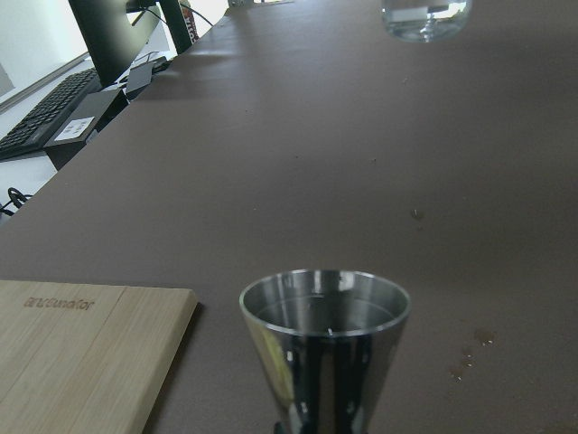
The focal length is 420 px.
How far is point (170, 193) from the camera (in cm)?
50.2
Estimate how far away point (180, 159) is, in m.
0.56
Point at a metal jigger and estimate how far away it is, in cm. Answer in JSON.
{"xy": [313, 361], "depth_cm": 10.8}
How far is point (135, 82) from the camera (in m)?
0.99
